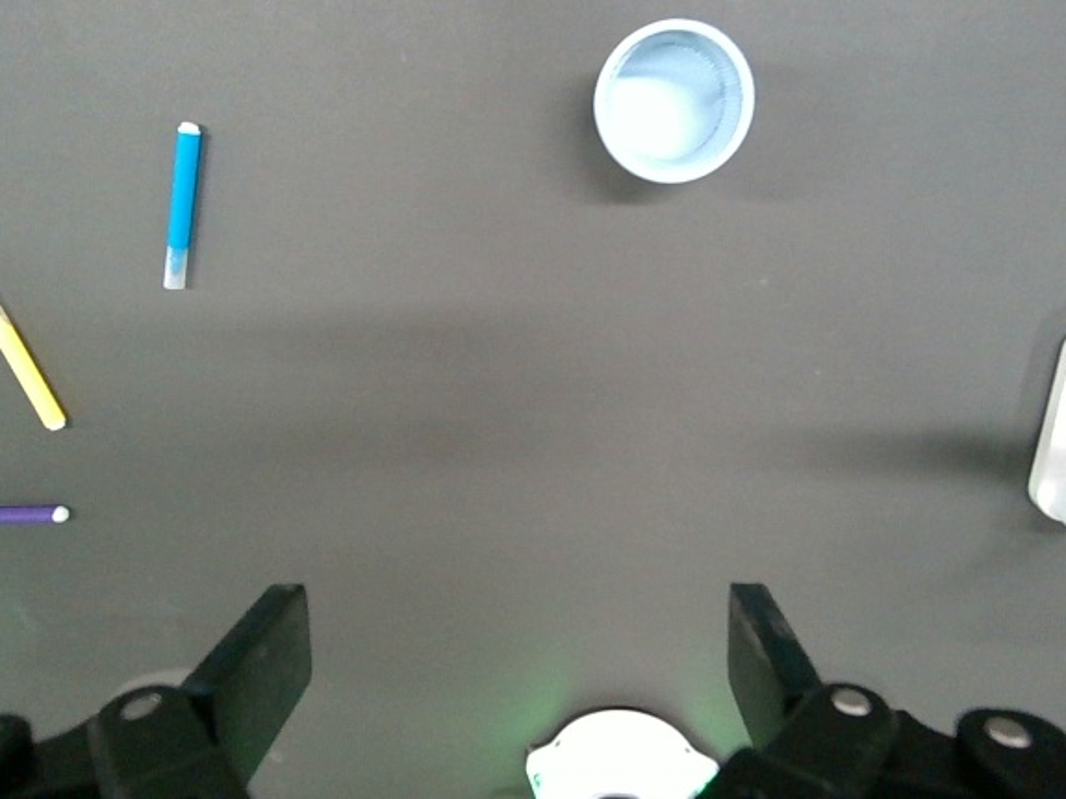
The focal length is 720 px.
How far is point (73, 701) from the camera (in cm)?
76.8
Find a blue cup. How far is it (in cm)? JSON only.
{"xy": [673, 99], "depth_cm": 50.5}
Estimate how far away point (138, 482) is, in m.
0.665
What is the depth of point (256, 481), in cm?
65.0
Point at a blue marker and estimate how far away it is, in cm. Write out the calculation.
Location: (184, 201)
Opposite edges: (173, 289), (191, 123)
Size in pixels = √((191 − 173)² + (289 − 123)²) = 167 px
Actual size ≈ 13.7 cm
Depth = focal length × actual size ÷ size in pixels = 720 × 13.7 ÷ 167 = 59.1 cm
